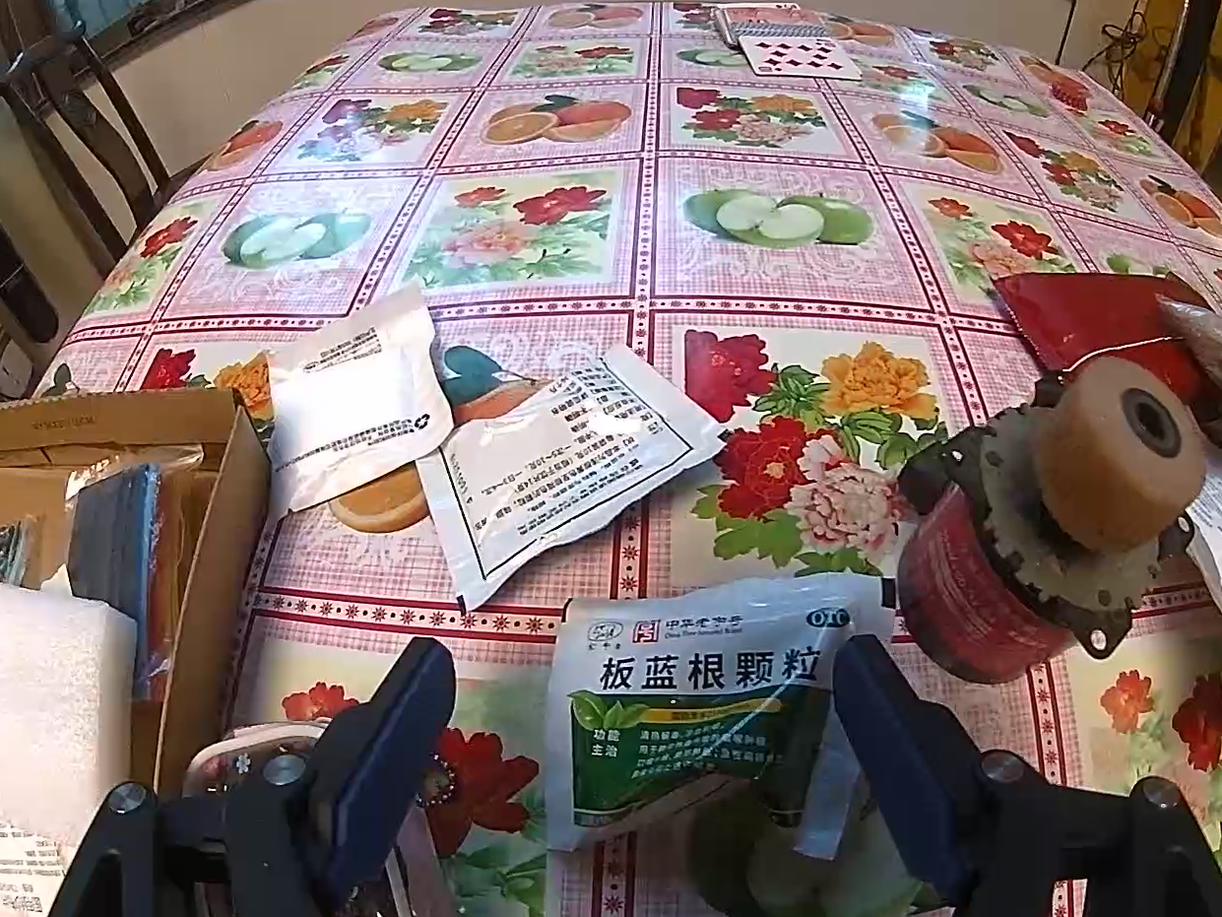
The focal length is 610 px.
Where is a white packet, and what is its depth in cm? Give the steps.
Location: (544, 475)
Edges: (438, 535), (675, 386)
Size in pixels = √((675 − 438)² + (535 − 386)²) = 280 px
Real size ≈ 8.4 cm
Distance from the camera = focal length × real size ÷ size in pixels = 610 × 8.4 ÷ 280 = 18.3 cm
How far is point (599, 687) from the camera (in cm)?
13.8
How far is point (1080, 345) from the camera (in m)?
0.191
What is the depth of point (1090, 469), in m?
0.084
